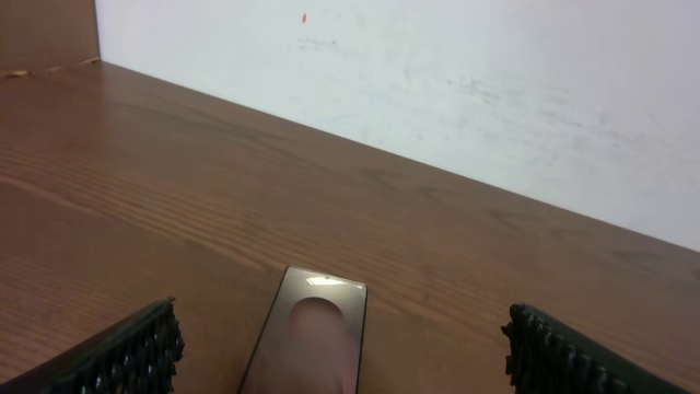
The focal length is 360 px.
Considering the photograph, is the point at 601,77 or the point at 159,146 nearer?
the point at 159,146

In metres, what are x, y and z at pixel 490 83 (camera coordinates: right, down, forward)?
(0.212, -0.175, 0.543)

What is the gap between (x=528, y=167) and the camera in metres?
0.60

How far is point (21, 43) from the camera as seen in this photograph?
48.7 cm

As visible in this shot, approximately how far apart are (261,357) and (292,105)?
1.454 feet

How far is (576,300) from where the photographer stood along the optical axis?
1.341ft

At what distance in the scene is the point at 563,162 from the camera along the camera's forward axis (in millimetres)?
589

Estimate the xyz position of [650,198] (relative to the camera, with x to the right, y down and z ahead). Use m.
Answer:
(0.506, 0.002, 0.598)

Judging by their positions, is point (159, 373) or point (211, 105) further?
point (211, 105)

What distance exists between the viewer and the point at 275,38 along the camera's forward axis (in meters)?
0.55

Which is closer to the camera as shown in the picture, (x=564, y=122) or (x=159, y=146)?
(x=159, y=146)

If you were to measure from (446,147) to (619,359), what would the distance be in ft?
1.83

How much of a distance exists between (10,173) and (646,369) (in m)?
0.65

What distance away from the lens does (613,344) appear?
1.192 ft

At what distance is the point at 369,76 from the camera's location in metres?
0.56

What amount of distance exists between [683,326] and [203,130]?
661mm

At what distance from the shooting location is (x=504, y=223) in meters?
0.52
